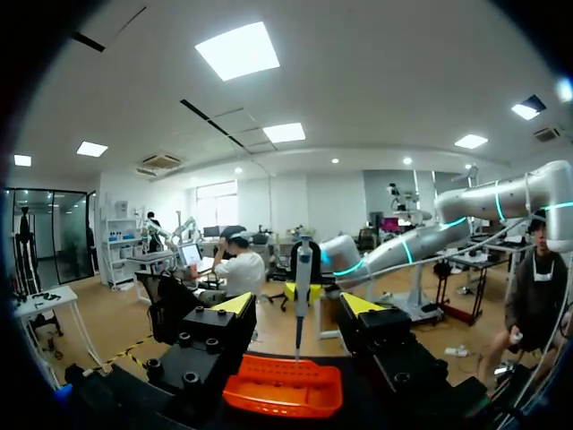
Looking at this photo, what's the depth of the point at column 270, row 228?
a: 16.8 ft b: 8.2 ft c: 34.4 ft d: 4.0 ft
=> a
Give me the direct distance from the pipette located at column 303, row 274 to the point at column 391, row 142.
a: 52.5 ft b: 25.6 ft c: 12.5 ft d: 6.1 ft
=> c
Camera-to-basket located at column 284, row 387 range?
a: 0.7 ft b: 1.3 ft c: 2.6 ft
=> b
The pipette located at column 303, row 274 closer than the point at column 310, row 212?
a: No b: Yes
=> b
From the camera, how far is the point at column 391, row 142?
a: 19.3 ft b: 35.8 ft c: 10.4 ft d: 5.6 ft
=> c
